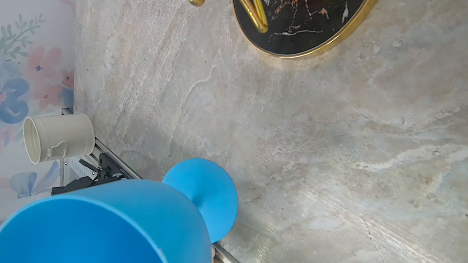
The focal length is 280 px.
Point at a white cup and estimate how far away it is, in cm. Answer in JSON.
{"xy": [59, 137], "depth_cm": 58.0}
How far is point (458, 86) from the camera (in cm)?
22.2
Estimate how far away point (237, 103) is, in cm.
36.6
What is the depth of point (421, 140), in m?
0.242
